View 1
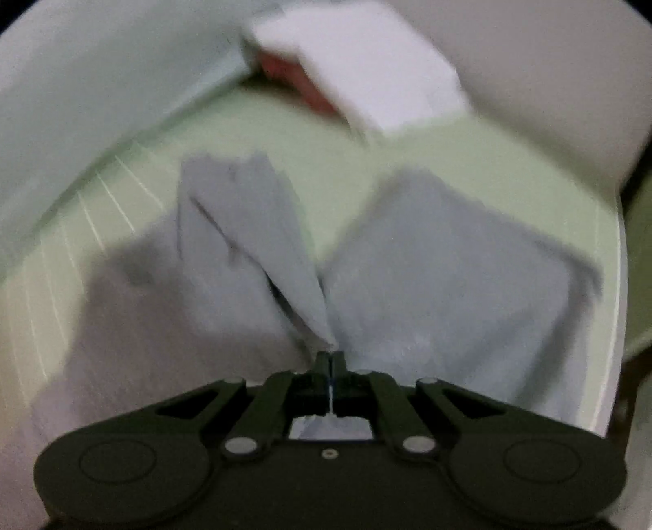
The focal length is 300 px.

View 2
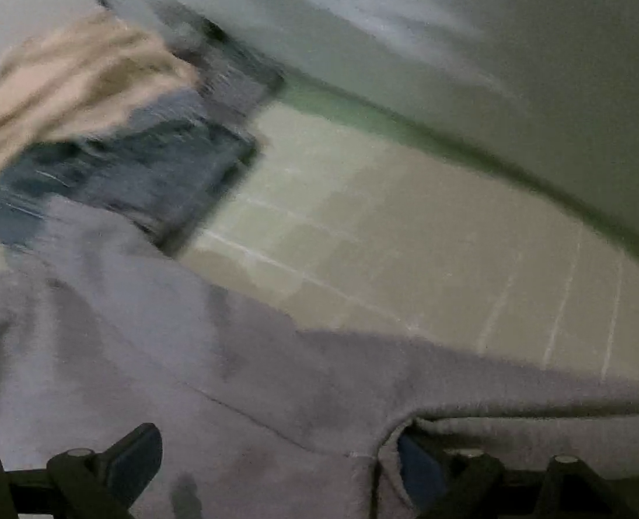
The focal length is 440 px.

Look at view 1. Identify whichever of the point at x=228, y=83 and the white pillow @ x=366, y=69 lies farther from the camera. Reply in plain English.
The point at x=228, y=83 is farther.
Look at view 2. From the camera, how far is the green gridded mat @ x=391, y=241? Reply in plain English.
The depth is 28 cm.
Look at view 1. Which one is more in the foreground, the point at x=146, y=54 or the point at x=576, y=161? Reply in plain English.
It's the point at x=146, y=54.
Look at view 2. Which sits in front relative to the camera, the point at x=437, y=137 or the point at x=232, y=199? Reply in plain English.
The point at x=232, y=199 sits closer.
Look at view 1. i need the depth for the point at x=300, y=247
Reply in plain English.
23 cm.
